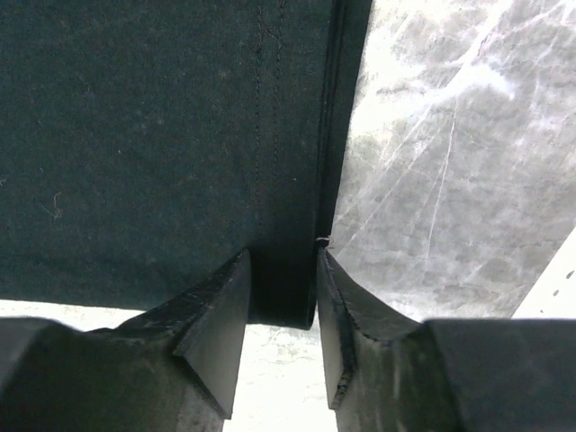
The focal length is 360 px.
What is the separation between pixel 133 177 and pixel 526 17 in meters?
0.144

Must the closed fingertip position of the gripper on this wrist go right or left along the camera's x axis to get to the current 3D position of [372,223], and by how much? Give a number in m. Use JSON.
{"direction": "right", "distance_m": 0.036}

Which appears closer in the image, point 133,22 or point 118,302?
point 133,22

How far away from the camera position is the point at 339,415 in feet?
0.242

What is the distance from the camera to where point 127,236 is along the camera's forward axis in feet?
0.479

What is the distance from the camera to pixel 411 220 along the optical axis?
0.142 metres

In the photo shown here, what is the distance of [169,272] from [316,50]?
10.7 cm

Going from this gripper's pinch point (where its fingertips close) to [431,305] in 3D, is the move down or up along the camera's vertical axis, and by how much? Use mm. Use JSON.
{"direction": "down", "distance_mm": 23}

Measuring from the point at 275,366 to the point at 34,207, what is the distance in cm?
13.2

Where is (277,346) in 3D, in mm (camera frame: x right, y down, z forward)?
(-9, 66, 176)

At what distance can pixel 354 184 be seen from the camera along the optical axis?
136 mm

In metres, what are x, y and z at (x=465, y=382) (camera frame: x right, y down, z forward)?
(0.015, 0.015, 0.030)

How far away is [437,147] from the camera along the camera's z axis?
12.8 centimetres

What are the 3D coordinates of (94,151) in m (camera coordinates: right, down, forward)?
(-0.074, -0.023, 0.130)

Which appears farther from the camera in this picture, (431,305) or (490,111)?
(431,305)

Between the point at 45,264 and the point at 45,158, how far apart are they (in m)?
0.051

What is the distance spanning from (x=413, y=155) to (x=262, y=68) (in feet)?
0.202

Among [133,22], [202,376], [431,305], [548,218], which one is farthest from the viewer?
[431,305]

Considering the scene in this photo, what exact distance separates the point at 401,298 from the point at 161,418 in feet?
0.399

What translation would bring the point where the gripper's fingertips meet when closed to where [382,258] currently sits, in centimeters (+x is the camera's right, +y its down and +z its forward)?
(4.3, 0.1, 0.1)

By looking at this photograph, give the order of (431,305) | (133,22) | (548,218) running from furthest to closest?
(431,305)
(548,218)
(133,22)

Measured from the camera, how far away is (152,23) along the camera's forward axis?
0.358 ft

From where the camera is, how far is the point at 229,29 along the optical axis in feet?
0.358

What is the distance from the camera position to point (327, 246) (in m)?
0.147

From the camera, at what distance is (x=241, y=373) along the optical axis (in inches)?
7.32

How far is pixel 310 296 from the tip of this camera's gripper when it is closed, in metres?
0.023
